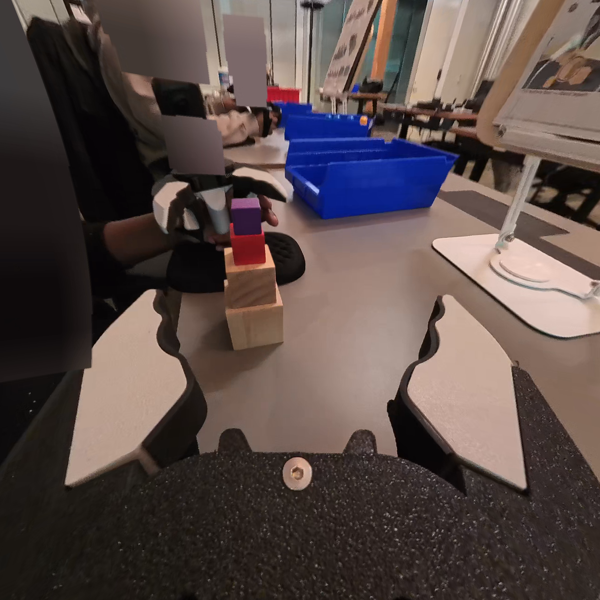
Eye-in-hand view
Prompt: Compare the spot at (222, 310) with the spot at (308, 224): which one is closer to the camera?
Response: The spot at (222, 310) is closest.

Prompt: Using depth, how far is the spot at (303, 510) from the spot at (394, 335)? (Unit: cm) Roughly is fine.
Response: Estimated: 25 centimeters.

Prompt: How far back is the spot at (178, 209) relative to the spot at (371, 483), as seen by the camera? (Unit: cm) Roughly is fine.
Response: 19 centimeters more distance.

Prompt: Depth check: is the spot at (591, 161) in front of the spot at (303, 510) from the camera's point of view? Answer yes or no.
Response: No.

Prompt: Roughly how far is the spot at (308, 224) from the spot at (222, 310) in the actual scene? (Unit: cm) Roughly is fine.
Response: Approximately 26 centimeters.

Prompt: what depth is the spot at (394, 335) at
(Unit: cm) Roughly is fine.
Response: I'd say 27 centimeters.

Prompt: Checking: how far is the spot at (591, 161) from the spot at (371, 483)? (Unit: cm) Roughly is fine.
Response: Somewhere around 38 centimeters.

